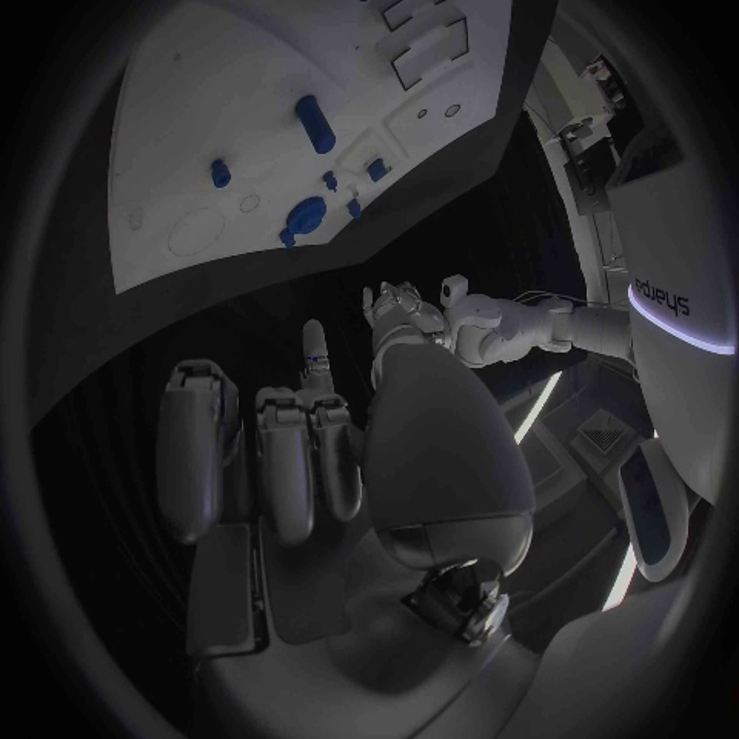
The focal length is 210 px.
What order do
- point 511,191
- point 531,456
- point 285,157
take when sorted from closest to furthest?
point 285,157
point 511,191
point 531,456

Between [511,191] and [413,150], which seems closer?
[413,150]

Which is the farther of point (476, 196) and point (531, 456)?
point (531, 456)

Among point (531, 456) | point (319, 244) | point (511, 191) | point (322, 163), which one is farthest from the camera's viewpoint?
point (531, 456)

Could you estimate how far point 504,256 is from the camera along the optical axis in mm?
1063

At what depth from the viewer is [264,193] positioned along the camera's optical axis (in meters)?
0.17

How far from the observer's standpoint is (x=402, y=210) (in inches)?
18.96

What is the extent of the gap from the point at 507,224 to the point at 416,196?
3.393ft

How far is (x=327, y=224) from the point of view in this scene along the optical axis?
335mm

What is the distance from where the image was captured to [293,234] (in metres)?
0.27

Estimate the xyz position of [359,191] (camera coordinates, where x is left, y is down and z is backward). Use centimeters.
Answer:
(1.0, -23.2, -29.1)

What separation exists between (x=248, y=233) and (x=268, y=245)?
0.207 ft

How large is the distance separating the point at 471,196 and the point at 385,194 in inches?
42.13

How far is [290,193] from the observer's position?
0.20m

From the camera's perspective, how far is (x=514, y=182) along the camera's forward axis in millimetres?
903

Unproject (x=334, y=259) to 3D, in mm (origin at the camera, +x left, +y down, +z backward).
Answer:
(91, -264, -584)

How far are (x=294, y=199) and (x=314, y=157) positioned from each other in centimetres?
5.9

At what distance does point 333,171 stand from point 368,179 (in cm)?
6.7

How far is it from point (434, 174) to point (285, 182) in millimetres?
339

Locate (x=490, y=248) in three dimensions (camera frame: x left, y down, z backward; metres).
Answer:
(-0.782, -0.604, -1.075)

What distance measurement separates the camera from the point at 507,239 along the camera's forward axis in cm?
103.1

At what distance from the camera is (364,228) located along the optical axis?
476 millimetres

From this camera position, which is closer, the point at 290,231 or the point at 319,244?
the point at 290,231
